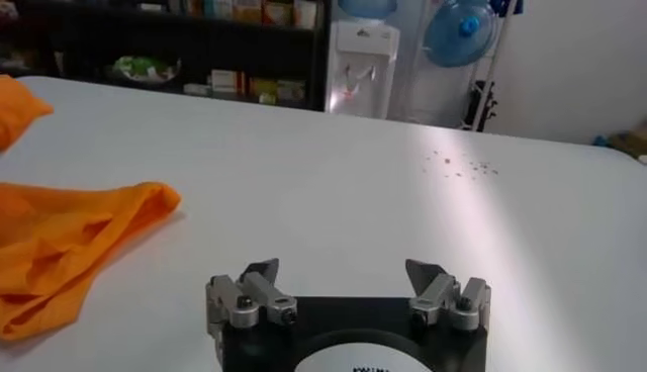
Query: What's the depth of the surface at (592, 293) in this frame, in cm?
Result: 29.0 centimetres or so.
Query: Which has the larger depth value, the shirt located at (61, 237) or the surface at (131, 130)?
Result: Looks like the surface at (131, 130).
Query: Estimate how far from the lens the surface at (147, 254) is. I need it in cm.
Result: 28.9 centimetres.
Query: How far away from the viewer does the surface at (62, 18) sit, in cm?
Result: Roughly 189.9 centimetres.
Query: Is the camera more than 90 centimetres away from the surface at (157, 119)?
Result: No.
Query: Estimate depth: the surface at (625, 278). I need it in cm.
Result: 31.0 centimetres, roughly.
